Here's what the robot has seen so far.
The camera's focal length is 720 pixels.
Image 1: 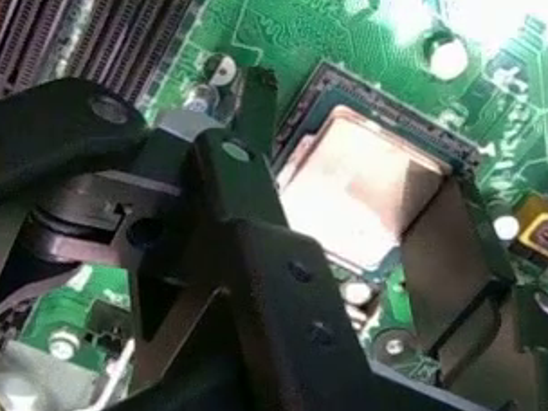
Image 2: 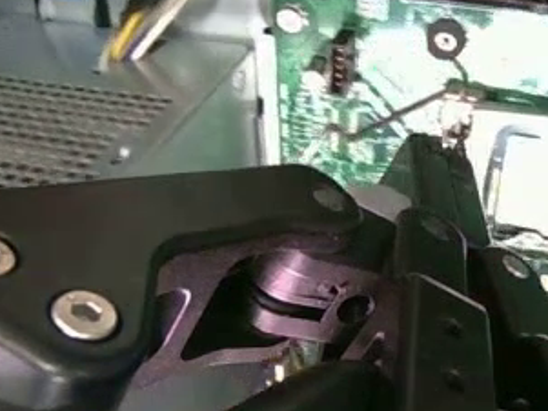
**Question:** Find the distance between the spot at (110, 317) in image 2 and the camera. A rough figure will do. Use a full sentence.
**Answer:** Seen from the camera, the spot at (110, 317) in image 2 lies at a depth of 75 mm.

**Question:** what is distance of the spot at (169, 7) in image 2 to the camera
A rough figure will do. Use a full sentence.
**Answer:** The camera's distance to the spot at (169, 7) in image 2 comes out to 203 mm.

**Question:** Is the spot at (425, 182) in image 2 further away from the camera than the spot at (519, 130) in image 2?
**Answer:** no

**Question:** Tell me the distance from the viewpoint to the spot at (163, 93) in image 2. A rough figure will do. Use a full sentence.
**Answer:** The spot at (163, 93) in image 2 sits 200 mm from the camera.

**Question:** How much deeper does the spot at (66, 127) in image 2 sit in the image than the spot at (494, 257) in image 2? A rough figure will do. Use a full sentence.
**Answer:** The spot at (66, 127) in image 2 sits deeper in the scene than the spot at (494, 257) in image 2, by 62 mm.

